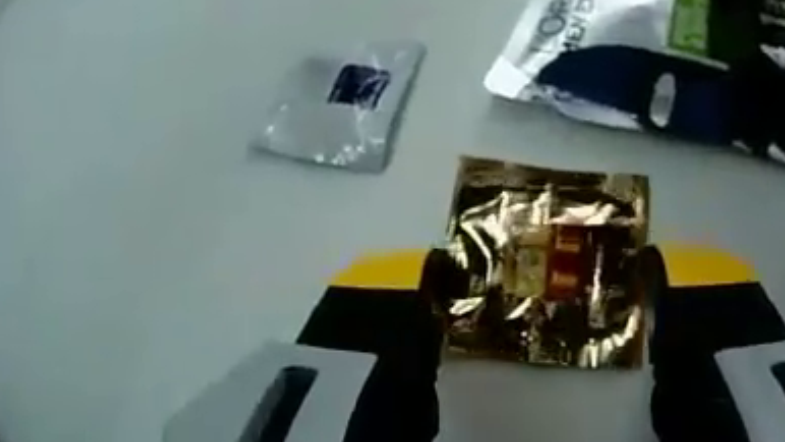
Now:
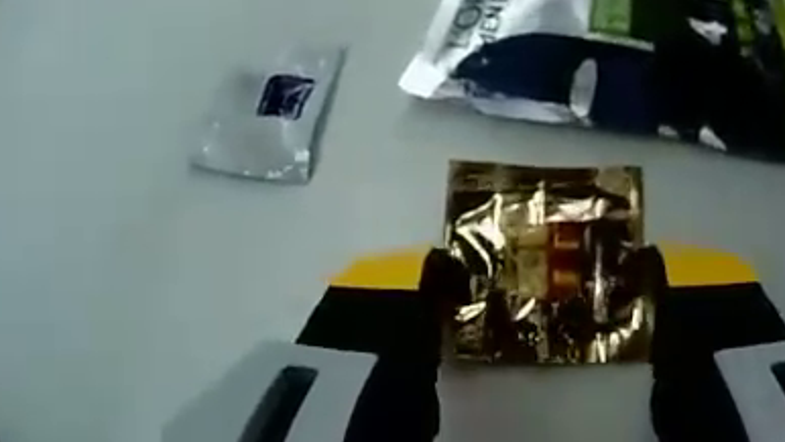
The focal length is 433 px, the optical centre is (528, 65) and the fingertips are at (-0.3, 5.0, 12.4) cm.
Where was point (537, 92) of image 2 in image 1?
[618, 101]
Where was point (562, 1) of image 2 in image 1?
[642, 17]
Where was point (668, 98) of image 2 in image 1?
[740, 115]
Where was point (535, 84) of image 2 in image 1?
[616, 93]
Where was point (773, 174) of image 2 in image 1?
out of view
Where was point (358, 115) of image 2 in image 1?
[437, 109]
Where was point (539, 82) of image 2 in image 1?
[620, 91]
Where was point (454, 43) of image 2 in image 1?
[538, 49]
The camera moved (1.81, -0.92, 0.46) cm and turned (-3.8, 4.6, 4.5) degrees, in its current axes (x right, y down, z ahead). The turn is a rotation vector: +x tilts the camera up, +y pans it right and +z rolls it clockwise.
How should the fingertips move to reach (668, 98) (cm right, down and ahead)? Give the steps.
Same point in image 1: (740, 115)
Lens distortion: too large to triangulate
Depth ≈ 15.1 cm
Right of the camera ≈ 5.1 cm
Down from the camera ≈ 1.2 cm
From the fingertips = (right, down, depth) - fingertips = (5.1, 1.2, 15.1) - (-0.3, 5.0, 12.4) = (5.4, -3.8, 2.7) cm
Would closing now pinch that exact spot? no
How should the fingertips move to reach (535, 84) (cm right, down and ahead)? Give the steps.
Same point in image 1: (616, 93)
Lens distortion: small
Without the rotation = (616, 93) rotated by (3.8, -4.6, -4.5) degrees = (581, 59)
Shift in x = 581 - 535 = 46 px
Pixels from centre = 581 - 528 = 53 px
Depth = (focal length × move right - pixels from centre × move ahead) / shift = (433 × 1.81 - 53 × 0.46) / 46 = (783.73 - 24.38) / 46 = 759.35 / 46 = 16.5 cm
Right of the camera = (x - centre x) × depth / focal length = (535 - 528) × 16.5 / 433 = 0.3 cm
Down from the camera = (y - centre y) × depth / focal length = (84 - 65) × 16.5 / 433 = 0.7 cm
From the fingertips = (right, down, depth) - fingertips = (0.3, 0.7, 16.5) - (-0.3, 5.0, 12.4) = (0.6, -4.3, 4.1) cm
Would closing now pinch that exact spot? no
